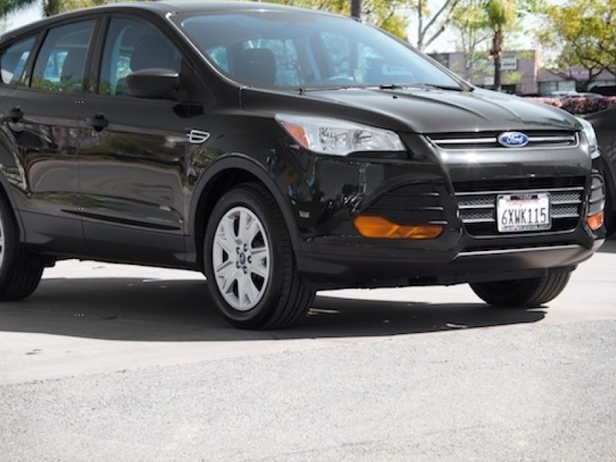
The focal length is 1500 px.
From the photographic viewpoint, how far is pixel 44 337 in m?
7.68

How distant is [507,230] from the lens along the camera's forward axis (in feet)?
24.5

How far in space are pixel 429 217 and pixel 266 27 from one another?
1.79 meters

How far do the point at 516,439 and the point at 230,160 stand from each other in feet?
9.67

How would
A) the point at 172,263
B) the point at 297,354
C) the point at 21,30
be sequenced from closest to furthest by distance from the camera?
the point at 297,354 → the point at 172,263 → the point at 21,30

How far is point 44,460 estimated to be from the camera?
15.9ft

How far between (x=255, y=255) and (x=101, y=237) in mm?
1316

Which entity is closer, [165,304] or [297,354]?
[297,354]

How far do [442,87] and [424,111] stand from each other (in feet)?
3.32

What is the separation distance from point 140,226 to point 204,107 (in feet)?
2.61

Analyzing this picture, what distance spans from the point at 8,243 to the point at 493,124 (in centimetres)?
330

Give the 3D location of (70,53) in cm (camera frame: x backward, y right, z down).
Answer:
(-902, -143, -107)

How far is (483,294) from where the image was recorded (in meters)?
8.75

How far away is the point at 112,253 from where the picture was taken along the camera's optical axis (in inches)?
334

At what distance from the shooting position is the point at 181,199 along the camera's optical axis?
26.1ft

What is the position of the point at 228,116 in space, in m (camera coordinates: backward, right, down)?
(-7.74, -0.41, -0.59)

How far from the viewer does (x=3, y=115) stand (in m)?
9.28

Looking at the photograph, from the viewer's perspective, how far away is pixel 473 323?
26.2ft

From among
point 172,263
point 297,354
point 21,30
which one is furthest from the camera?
point 21,30

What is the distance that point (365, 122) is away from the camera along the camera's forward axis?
24.0 ft

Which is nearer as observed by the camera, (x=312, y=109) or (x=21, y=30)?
(x=312, y=109)

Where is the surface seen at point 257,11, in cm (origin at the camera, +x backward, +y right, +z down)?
(-861, -29, -126)

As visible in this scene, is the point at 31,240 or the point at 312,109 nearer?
the point at 312,109
